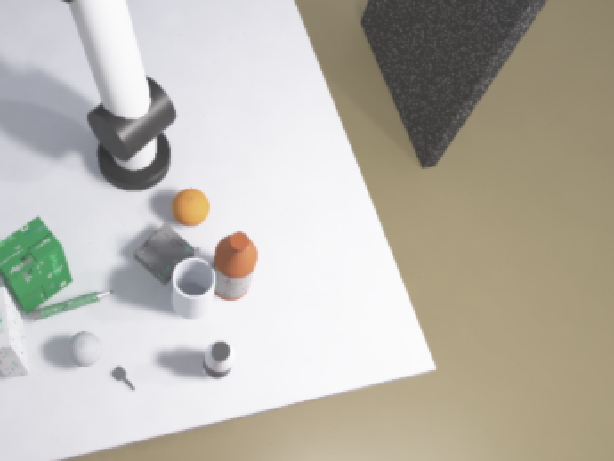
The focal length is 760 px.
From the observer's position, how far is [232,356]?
1.18 m

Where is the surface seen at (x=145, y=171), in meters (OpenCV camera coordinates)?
(-0.292, -0.105, 1.329)

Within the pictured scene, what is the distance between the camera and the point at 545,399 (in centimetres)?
224.6

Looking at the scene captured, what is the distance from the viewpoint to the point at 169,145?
4.477 feet

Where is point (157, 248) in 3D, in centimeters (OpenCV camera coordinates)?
(-25.8, 3.1, 127.9)

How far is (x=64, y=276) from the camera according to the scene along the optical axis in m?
1.22

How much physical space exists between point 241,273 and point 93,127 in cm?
35.4

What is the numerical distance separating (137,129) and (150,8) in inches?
17.48

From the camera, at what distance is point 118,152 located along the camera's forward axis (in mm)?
1232

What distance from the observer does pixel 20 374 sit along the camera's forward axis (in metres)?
1.17

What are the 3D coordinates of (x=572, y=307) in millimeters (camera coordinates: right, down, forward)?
(758, 220, 2379)

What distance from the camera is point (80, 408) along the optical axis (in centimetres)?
117.8

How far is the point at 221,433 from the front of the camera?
6.686 ft

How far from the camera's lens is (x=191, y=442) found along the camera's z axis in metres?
2.01
